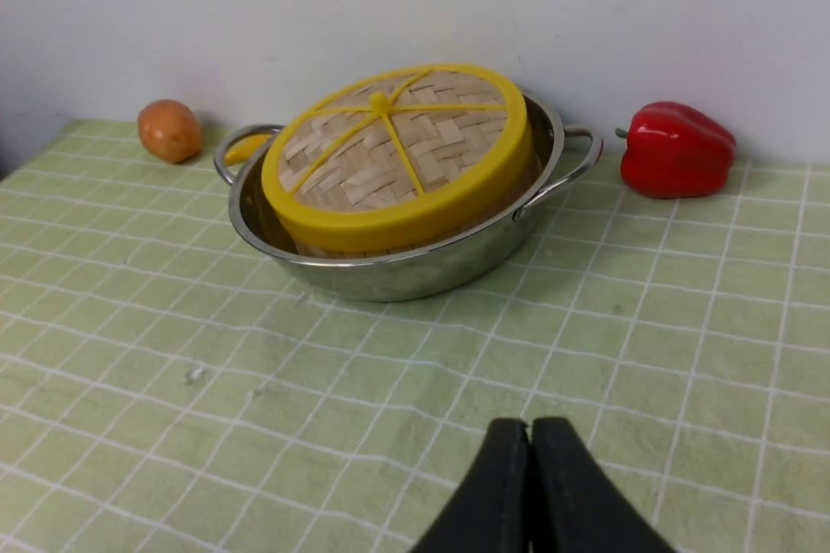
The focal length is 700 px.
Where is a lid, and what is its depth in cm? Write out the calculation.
Location: (389, 162)
Opposite edges: (271, 205), (526, 112)
Size in the image = √((526 - 271)² + (205 - 112)²) = 271 px
Actual size ≈ 21.1 cm
Distance from the camera = focal length · actual size / size in the image = 700 · 21.1 / 271 = 54.5 cm
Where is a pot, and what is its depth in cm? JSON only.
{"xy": [416, 273], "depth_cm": 50.0}
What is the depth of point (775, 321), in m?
0.474
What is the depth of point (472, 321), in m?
0.523
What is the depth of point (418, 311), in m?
0.542
